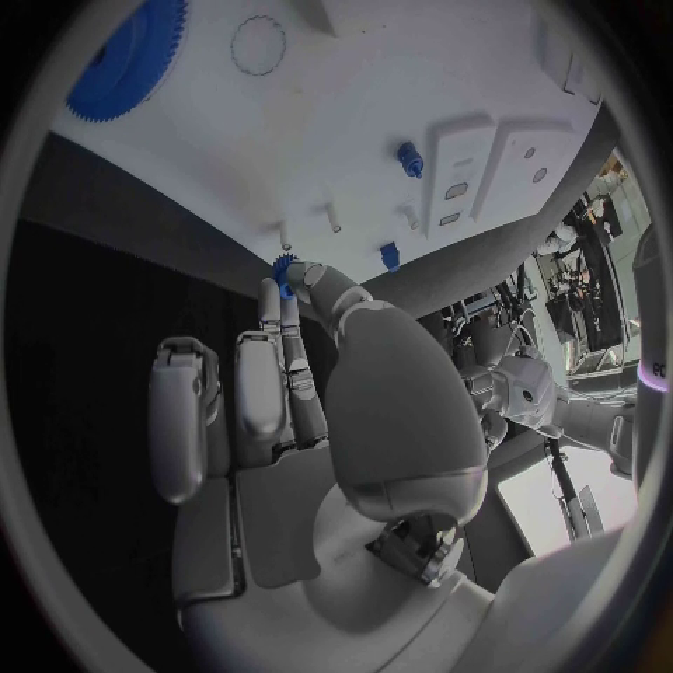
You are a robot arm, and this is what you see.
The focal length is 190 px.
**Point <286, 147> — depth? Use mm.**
approximately 82 mm

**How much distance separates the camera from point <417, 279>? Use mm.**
approximately 324 mm

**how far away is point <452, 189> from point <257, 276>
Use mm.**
approximately 198 mm

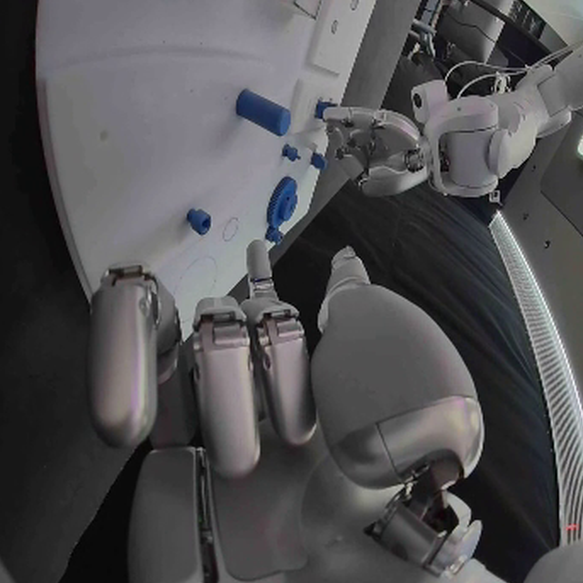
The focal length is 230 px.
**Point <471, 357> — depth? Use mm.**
approximately 964 mm

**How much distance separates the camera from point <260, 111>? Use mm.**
approximately 127 mm

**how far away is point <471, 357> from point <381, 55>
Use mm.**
approximately 1204 mm

